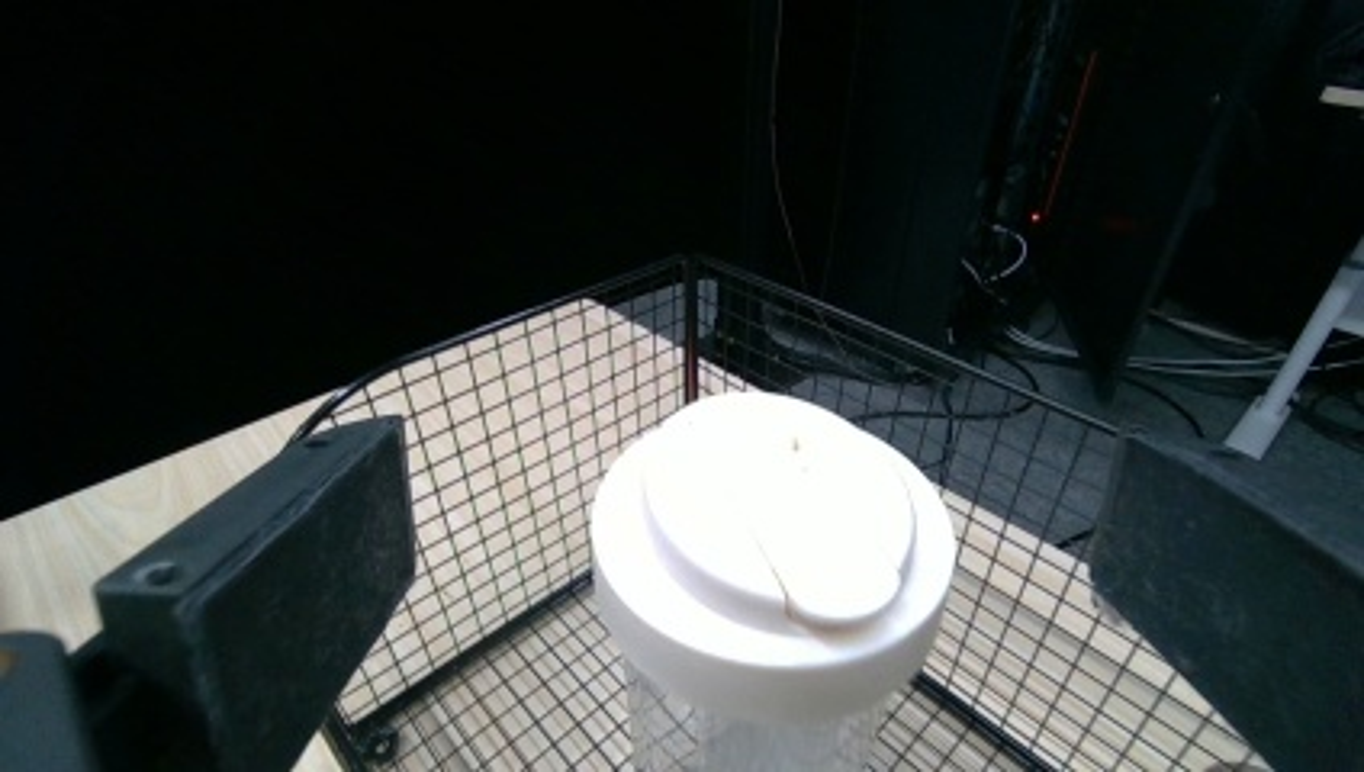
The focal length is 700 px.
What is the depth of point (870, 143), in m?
1.512
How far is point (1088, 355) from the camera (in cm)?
155.9
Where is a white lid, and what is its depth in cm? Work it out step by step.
Position in the image: (773, 545)
Edges: (593, 509), (940, 606)
Apparent span = √((940 − 593)² + (606 − 509)²) = 360 px
Real span ≈ 7.9 cm
Distance from the camera = focal length × real span ÷ apparent span = 700 × 7.9 ÷ 360 = 15.4 cm
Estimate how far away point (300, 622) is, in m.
0.067
